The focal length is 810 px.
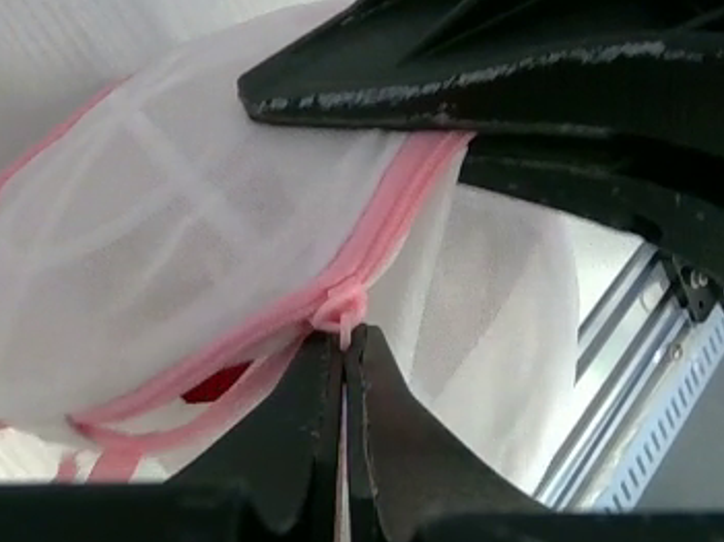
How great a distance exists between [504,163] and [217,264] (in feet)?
0.179

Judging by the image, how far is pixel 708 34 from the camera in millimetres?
108

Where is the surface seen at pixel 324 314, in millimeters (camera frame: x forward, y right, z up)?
(131, -6, -7)

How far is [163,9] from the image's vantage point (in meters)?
0.306

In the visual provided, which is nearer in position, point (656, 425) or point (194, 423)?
point (194, 423)

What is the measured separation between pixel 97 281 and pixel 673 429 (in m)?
0.508

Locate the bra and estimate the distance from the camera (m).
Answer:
(215, 382), 0.144 m

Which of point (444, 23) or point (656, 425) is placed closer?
point (444, 23)

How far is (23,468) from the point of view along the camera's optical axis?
281 millimetres

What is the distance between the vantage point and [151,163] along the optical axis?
16.3 centimetres

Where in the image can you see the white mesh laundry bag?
(143, 244)

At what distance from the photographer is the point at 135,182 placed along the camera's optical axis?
162 mm

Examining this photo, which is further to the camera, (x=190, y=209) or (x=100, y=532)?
(x=190, y=209)

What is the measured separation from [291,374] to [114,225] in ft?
0.199

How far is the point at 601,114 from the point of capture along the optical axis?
12.6 cm

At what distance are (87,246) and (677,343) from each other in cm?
49.8

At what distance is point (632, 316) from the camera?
1.751 ft

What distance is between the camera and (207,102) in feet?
0.551

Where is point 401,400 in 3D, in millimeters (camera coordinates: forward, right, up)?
(105, 5, -17)
